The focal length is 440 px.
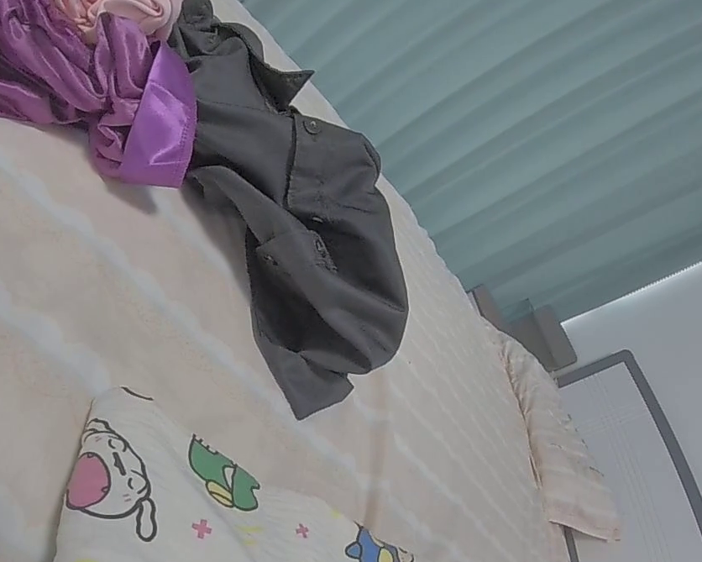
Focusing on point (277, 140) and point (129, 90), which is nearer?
point (129, 90)

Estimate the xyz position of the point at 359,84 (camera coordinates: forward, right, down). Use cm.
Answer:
(140.5, 4.0, -62.3)

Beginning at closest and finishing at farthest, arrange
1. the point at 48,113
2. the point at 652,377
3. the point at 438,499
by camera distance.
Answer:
the point at 48,113 < the point at 438,499 < the point at 652,377

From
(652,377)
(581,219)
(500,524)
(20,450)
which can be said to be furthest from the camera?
(581,219)

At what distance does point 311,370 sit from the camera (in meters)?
0.304

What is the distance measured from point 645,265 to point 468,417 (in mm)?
1543

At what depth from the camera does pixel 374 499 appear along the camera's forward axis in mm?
315

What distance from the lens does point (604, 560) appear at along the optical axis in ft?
3.463

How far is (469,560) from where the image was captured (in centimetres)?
42.5

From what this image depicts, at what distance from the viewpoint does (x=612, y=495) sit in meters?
1.176

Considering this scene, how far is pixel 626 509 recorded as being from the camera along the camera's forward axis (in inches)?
45.02

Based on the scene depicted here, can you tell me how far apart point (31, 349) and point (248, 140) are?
0.194 meters

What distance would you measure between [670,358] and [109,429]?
1872 mm

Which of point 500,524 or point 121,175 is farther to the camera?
point 500,524

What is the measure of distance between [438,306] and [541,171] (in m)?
0.912

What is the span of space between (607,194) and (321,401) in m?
1.674

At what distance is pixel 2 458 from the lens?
114 mm

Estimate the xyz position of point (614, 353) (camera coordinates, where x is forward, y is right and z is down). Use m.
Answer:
(1.635, 1.053, 0.223)

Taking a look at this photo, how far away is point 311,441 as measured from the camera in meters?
0.287

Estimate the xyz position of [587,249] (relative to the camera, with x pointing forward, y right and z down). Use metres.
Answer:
(1.745, 0.952, -0.168)

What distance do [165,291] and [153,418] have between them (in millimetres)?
94

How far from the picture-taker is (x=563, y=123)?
1462mm

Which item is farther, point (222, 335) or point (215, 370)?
point (222, 335)
